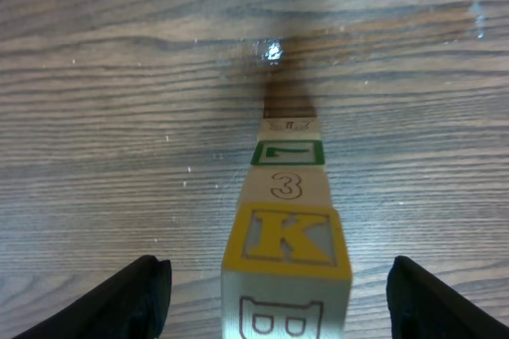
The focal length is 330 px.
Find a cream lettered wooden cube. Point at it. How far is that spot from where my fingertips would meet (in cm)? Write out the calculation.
Where the fingertips would meet: pixel (263, 274), depth ≈ 9.5 cm
Cream lettered wooden cube: pixel (287, 273), depth ≈ 7.5 cm
Forward = object depth − fingertip depth = 7.5 − 9.5 = -2.0 cm
Right of the fingertips ≈ 0.6 cm
Down from the fingertips ≈ -0.7 cm
Total distance = √(forward² + right² + down²) = √((-2.0)² + 0.6² + (-0.7)²) = 2.2 cm
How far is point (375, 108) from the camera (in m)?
0.173
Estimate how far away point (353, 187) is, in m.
0.193
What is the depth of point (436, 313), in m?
0.068
